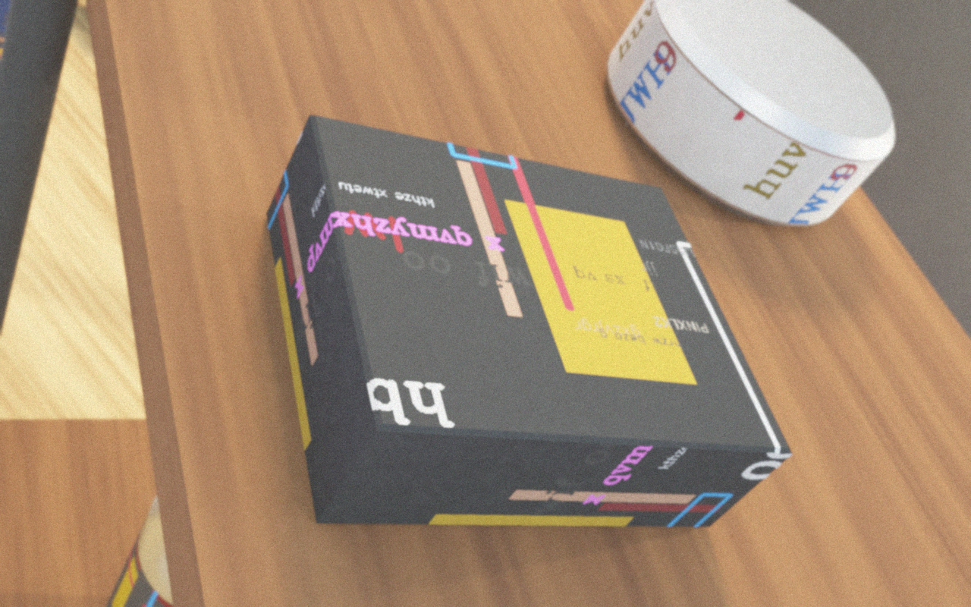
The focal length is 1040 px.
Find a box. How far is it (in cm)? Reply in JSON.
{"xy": [504, 342], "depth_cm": 17.8}
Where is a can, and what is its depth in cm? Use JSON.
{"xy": [750, 105], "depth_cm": 27.9}
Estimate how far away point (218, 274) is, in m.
0.198
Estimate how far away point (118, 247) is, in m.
0.575
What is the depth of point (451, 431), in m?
0.160
